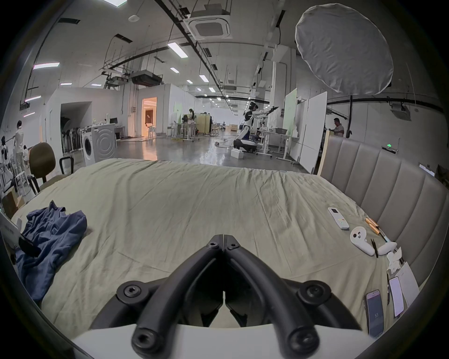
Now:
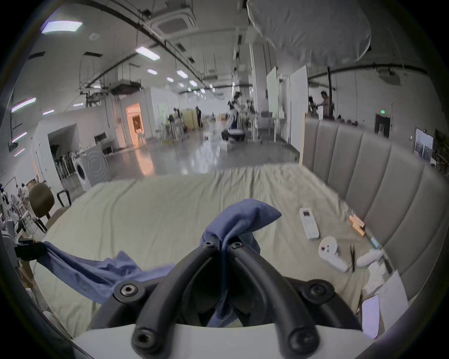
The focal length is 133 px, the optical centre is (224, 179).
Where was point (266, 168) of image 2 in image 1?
[290, 173]
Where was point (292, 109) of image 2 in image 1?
[306, 130]
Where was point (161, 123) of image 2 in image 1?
[174, 121]
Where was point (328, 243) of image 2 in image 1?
[359, 230]
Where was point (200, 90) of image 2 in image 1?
[216, 98]
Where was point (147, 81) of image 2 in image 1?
[168, 79]
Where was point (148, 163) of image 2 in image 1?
[156, 156]
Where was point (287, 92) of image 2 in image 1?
[304, 113]
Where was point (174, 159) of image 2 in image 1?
[180, 157]
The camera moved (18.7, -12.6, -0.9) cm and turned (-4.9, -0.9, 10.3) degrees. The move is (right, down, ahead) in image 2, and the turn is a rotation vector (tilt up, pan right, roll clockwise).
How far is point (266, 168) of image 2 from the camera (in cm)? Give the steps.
Same point in image 1: (290, 173)
Lens distortion: too large to triangulate
Depth ≈ 90.5 cm
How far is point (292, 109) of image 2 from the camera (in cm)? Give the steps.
Same point in image 1: (306, 130)
Lens distortion: too large to triangulate
Depth ≈ 262.0 cm
